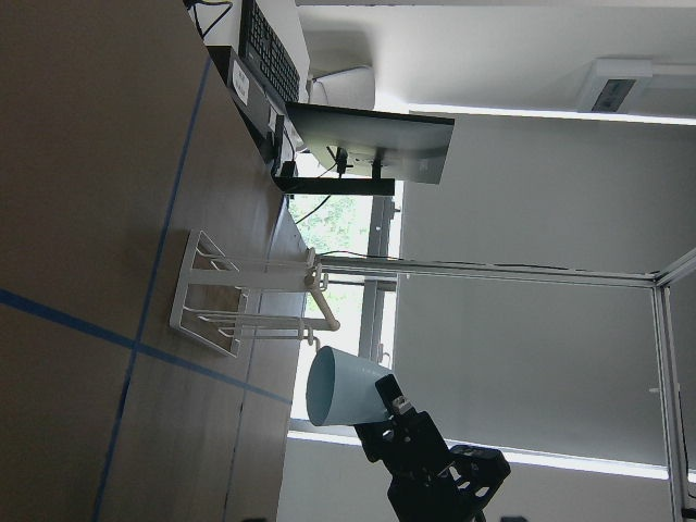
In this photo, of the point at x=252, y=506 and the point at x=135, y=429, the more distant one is the point at x=252, y=506.
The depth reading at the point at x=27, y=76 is 38cm.
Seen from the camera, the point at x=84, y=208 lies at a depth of 45cm.
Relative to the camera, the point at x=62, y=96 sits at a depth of 42cm.
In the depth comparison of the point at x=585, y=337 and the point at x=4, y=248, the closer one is the point at x=4, y=248.
